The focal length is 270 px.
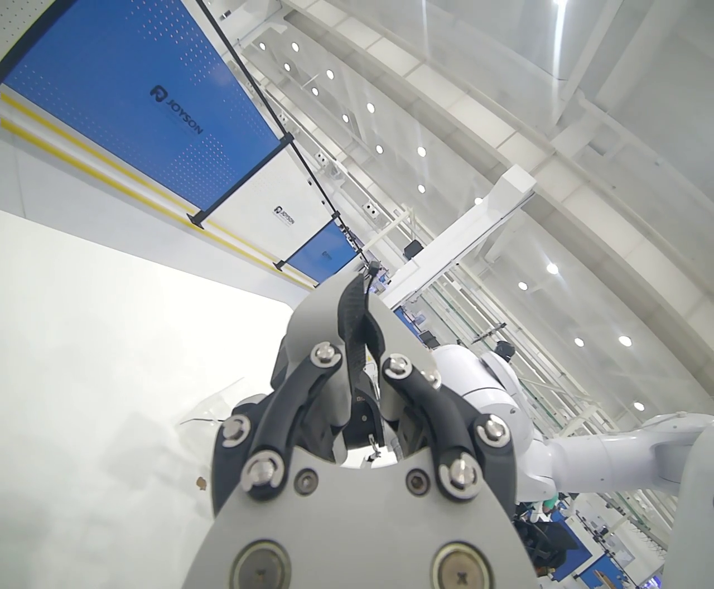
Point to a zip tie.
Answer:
(373,270)

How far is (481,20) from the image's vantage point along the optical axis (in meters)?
3.001

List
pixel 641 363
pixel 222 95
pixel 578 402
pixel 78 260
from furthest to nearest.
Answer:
1. pixel 578 402
2. pixel 641 363
3. pixel 222 95
4. pixel 78 260

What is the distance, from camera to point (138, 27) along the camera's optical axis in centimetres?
105.6

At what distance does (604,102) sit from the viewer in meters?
2.608

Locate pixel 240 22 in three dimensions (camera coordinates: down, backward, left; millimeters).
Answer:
(-4965, -4476, 2225)

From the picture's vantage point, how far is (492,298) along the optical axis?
5.881m

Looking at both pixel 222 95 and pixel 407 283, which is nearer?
pixel 222 95

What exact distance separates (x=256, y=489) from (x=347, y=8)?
21.749 ft

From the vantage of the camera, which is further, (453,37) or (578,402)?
(578,402)

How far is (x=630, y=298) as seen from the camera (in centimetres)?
390.4

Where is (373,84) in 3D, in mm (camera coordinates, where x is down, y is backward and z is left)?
(-4048, -4981, -207)

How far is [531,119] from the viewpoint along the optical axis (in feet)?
11.398

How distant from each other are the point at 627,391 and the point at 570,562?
325.1 centimetres

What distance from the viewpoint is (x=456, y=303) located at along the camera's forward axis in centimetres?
614.4

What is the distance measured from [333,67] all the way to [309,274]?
425.8 centimetres

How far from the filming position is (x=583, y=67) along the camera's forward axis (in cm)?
248.3

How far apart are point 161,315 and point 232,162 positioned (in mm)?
2143
